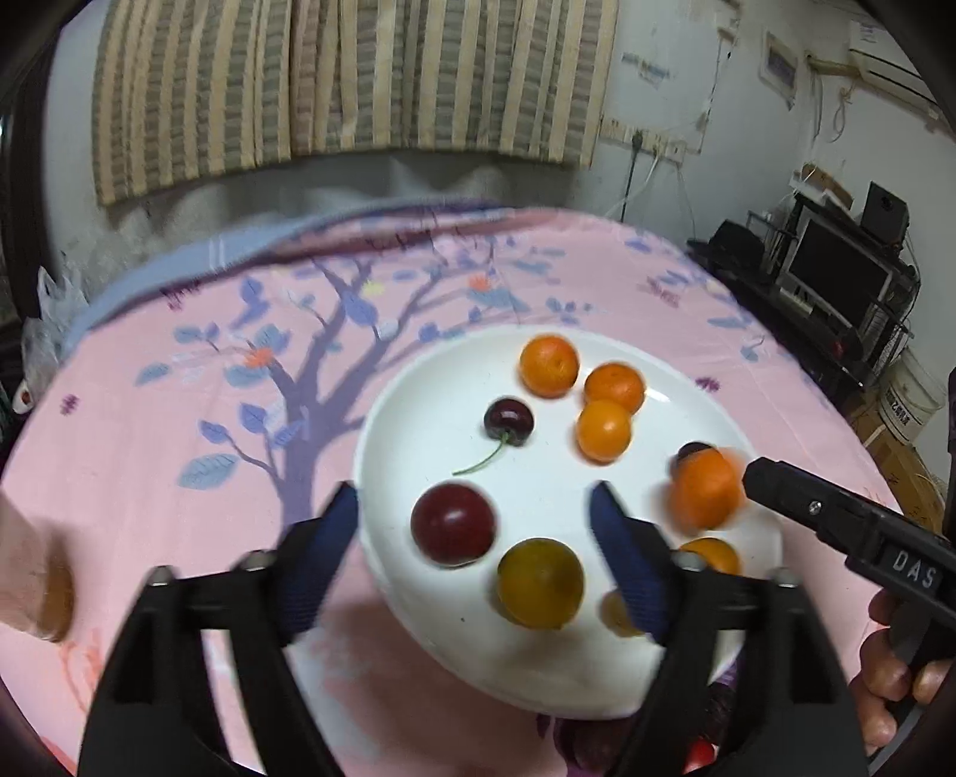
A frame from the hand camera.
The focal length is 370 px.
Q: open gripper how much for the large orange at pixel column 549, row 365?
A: 42 mm
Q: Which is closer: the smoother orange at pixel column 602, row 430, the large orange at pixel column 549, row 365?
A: the smoother orange
